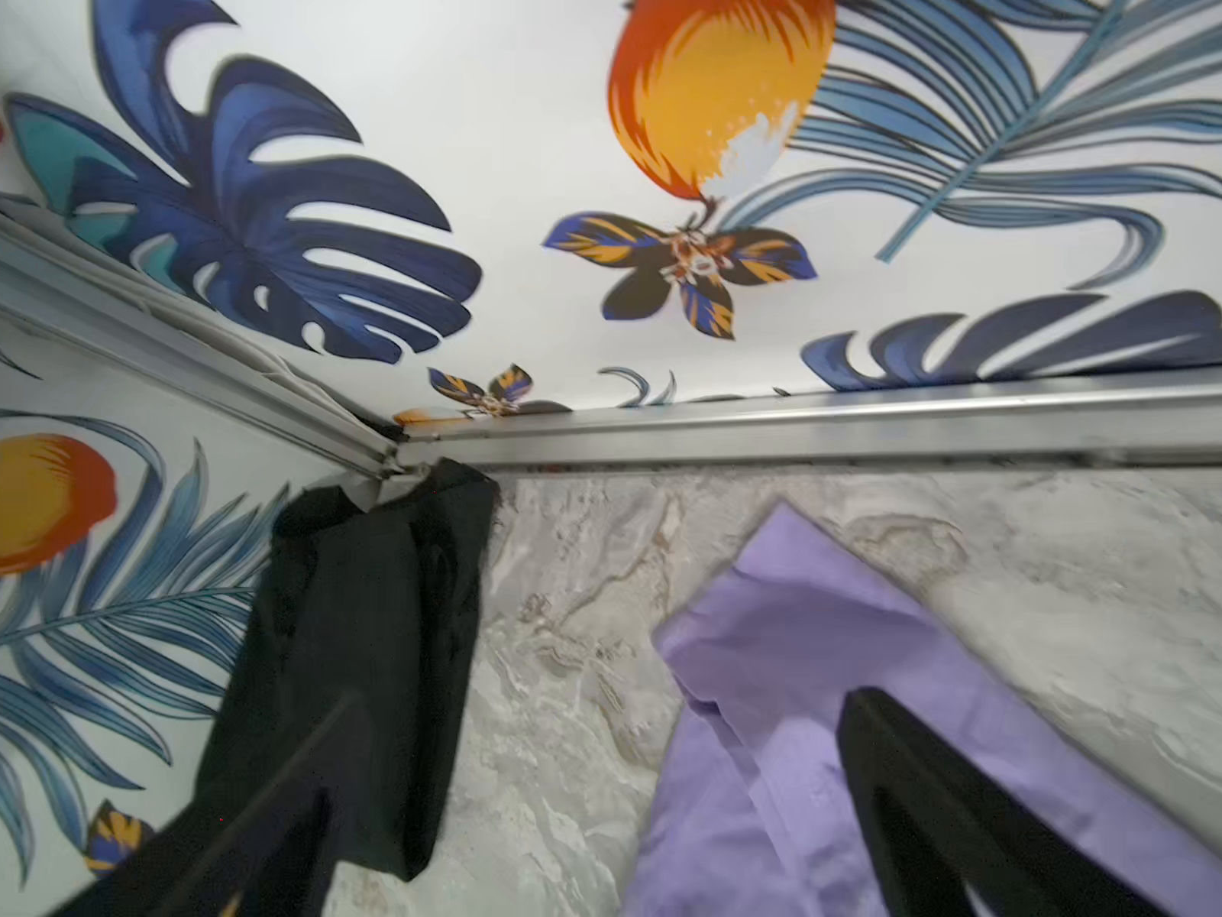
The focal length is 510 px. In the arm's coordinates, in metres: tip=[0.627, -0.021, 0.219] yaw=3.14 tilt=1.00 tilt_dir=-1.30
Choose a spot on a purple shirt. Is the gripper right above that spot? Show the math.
Purple shirt: at (776, 674)
Spot straight below the gripper: (757, 715)
Gap right in the picture ≈ 0.012 m
Gap up in the picture ≈ 0.018 m
Picture right, in the arm's axes = (cos(yaw), sin(yaw)) = (cos(3.14), sin(3.14)) = (-1.000, 0.002)
Picture up, in the arm's axes = (-sin(yaw), cos(yaw)) = (-0.002, -1.000)
Move = gap right * picture right + gap up * picture up = 0.012 * (-1.000, 0.002) + 0.018 * (-0.002, -1.000) = (-0.012, -0.018) m
Goal = tip + move = (0.627, -0.021) + (-0.012, -0.018) = (0.615, -0.039) m
Length of the move = sqrt((-0.012)^2 + (-0.018)^2) = 0.022 m
Lined up (within 0.02 m)? 0.022 >= 0.02, so no
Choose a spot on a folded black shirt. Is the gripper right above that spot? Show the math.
Folded black shirt: at (356, 636)
Spot straight below the gripper: (757, 715)
Gap right in the picture ≈ -0.256 m
Gap up in the picture ≈ 0.046 m
Picture right, in the arm's axes = (cos(yaw), sin(yaw)) = (cos(3.14), sin(3.14)) = (-1.000, 0.002)
Picture up, in the arm's axes = (-sin(yaw), cos(yaw)) = (-0.002, -1.000)
Move = gap right * picture right + gap up * picture up = -0.256 * (-1.000, 0.002) + 0.046 * (-0.002, -1.000) = (0.256, -0.047) m
Goal = tip + move = (0.627, -0.021) + (0.256, -0.047) = (0.883, -0.068) m
Length of the move = sqrt(0.256^2 + (-0.047)^2) = 0.260 m
Lined up (within 0.02 m)? 0.260 >= 0.02, so no
